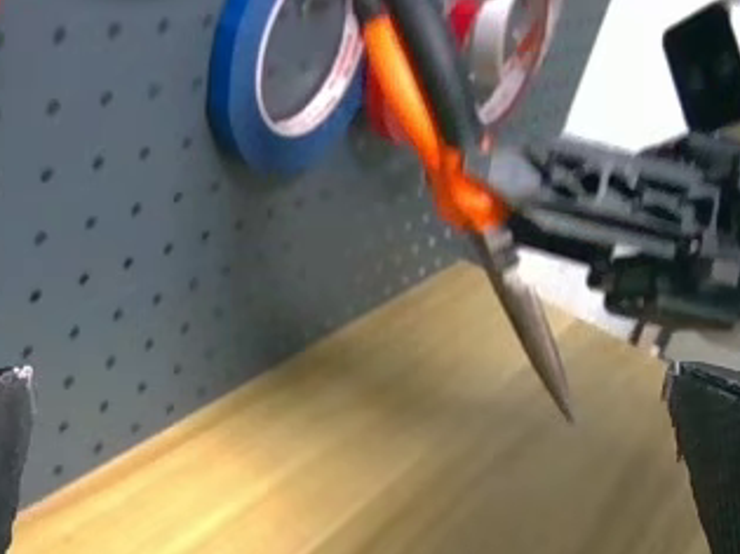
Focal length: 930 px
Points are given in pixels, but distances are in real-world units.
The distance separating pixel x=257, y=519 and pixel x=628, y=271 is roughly 8.1 inches.
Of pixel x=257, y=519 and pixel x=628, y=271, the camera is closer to pixel x=628, y=271.
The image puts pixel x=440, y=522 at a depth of 18.2 inches.
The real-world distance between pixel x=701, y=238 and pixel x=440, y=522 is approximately 8.4 inches.
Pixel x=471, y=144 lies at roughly 12.1 inches from the camera.
